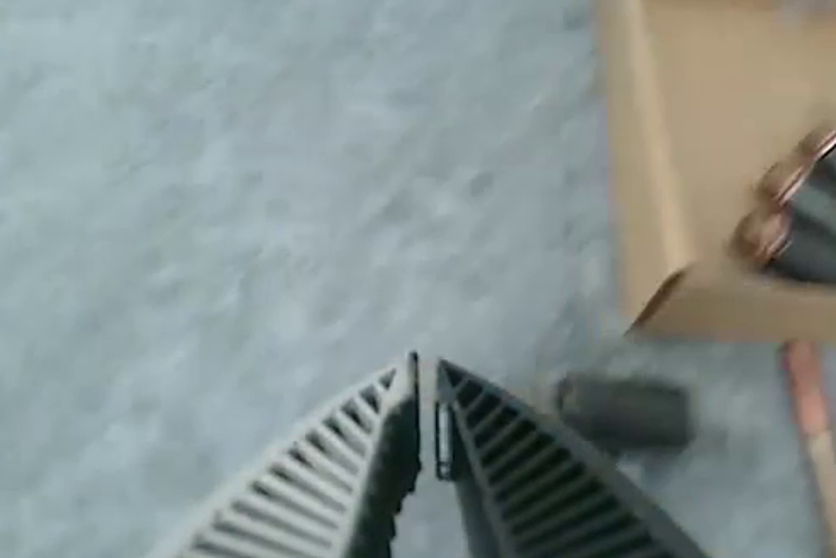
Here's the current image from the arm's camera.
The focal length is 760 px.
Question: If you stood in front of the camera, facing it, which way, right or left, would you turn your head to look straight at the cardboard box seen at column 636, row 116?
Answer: Left.

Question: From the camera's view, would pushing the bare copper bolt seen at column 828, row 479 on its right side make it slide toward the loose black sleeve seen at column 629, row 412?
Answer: Yes.

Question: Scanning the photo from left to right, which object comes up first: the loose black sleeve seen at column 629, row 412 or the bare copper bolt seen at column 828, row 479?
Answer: The loose black sleeve.

